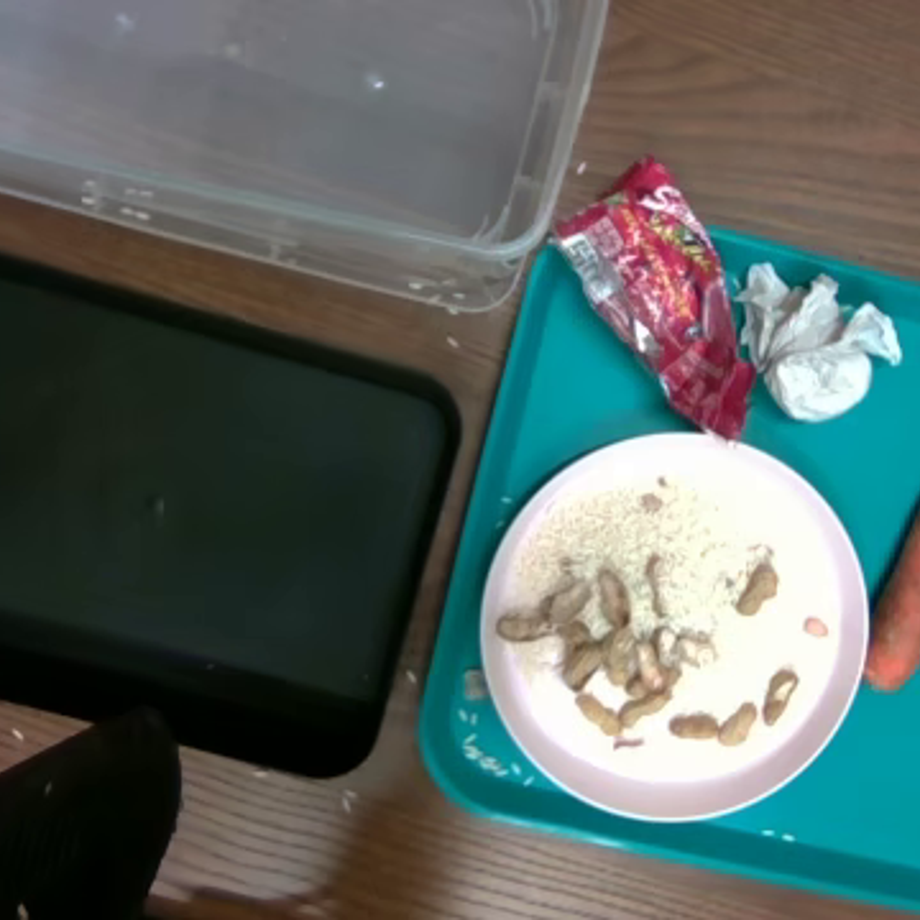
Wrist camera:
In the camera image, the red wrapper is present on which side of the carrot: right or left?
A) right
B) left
B) left
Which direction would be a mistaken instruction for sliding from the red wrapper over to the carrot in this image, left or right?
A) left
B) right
A) left
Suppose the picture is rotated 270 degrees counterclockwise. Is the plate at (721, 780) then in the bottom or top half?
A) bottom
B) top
A) bottom
